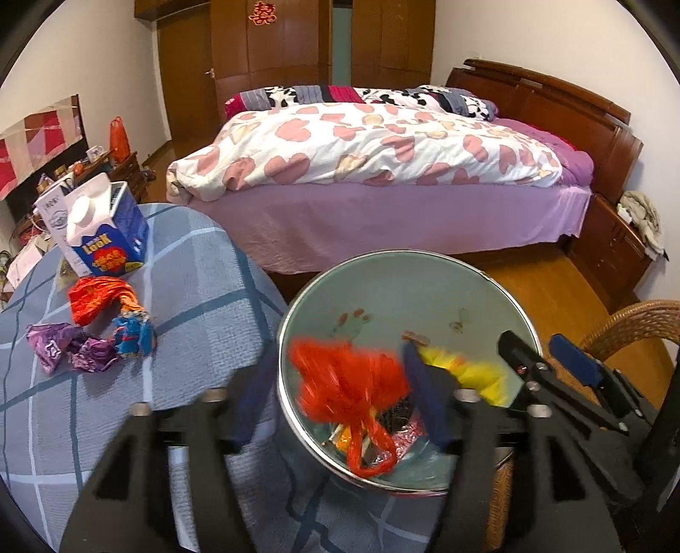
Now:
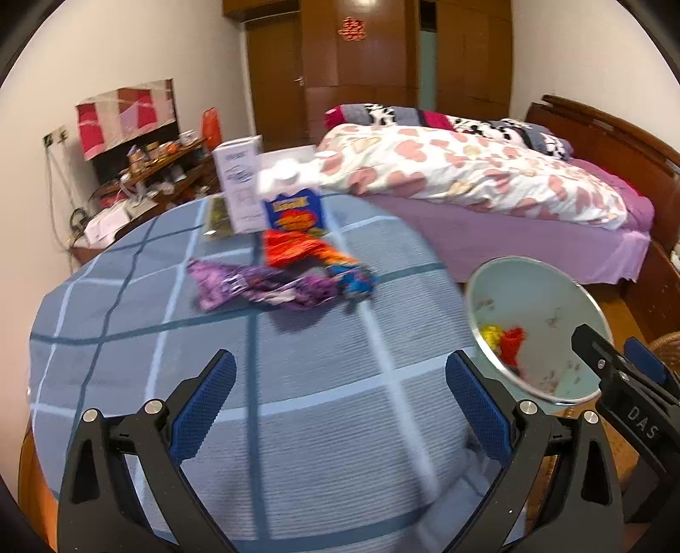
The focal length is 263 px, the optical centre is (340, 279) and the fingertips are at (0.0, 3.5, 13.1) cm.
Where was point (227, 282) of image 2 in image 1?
[47, 347]
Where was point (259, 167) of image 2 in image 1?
[68, 210]
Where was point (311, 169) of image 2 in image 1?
[103, 201]
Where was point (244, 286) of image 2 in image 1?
[59, 350]
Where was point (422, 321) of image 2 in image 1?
[193, 386]
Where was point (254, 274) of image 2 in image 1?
[63, 337]
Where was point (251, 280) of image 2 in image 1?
[61, 344]
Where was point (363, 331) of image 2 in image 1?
[139, 399]
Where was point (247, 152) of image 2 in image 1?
[58, 196]
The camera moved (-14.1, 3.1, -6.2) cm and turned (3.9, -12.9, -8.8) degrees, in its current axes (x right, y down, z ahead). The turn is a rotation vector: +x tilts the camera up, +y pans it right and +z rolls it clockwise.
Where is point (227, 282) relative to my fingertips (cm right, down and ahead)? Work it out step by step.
Same point in image 1: (47, 347)
Lens distortion: too large to triangulate
Depth by eye ~ 23.3 cm
Right of the camera ~ -10.7 cm
Down from the camera ~ 0.2 cm
Offset = (right, down, depth) - fingertips = (-10.7, 0.2, 23.3) - (0.0, 3.5, 13.1) = (-10.7, -3.3, 10.2) cm
Between the fingers? no
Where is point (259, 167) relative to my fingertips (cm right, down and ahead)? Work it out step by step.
Same point in image 1: (68, 210)
Lens distortion: too large to triangulate
Depth by eye ~ 28.2 cm
Right of the camera ~ -9.6 cm
Down from the camera ~ -13.3 cm
Offset = (right, down, depth) - fingertips = (-9.6, -13.3, 28.2) - (0.0, 3.5, 13.1) = (-9.6, -16.8, 15.1) cm
Between the fingers? no
